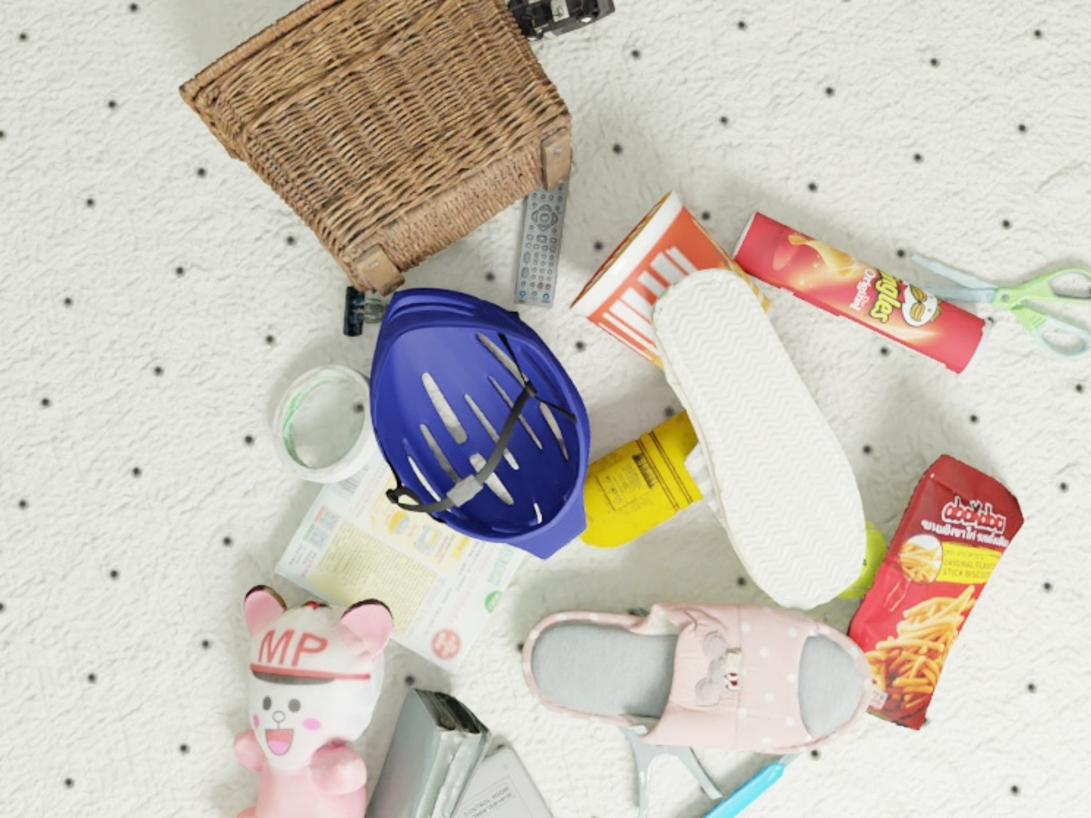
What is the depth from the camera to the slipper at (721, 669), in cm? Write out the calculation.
Opposite edges: (520, 663), (875, 685)
Actual size across the view ≈ 27.0 cm
Apparent size = √((875 − 520)² + (685 − 663)²) = 356 px
Focal length ≈ 1340 px
Distance = focal length × actual size / apparent size = 1340 × 27.0 / 356 = 101.6 cm
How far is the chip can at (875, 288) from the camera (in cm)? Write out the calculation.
Opposite edges: (740, 237), (977, 349)
Actual size across the view ≈ 21.4 cm
Apparent size = √((977 − 740)² + (349 − 237)²) = 262 px
Distance = focal length × actual size / apparent size = 1340 × 21.4 / 262 = 109.5 cm
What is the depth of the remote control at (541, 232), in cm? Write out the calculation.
Opposite edges: (563, 174), (547, 307)
Actual size across the view ≈ 11.0 cm
Apparent size = √((563 − 547)² + (307 − 174)²) = 134 px
Distance = focal length × actual size / apparent size = 1340 × 11.0 / 134 = 110.0 cm
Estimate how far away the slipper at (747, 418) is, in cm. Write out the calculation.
Opposite edges: (676, 284), (837, 596)
Actual size across the view ≈ 26.5 cm
Apparent size = √((837 − 676)² + (596 − 284)²) = 351 px
Distance = focal length × actual size / apparent size = 1340 × 26.5 / 351 = 101.2 cm
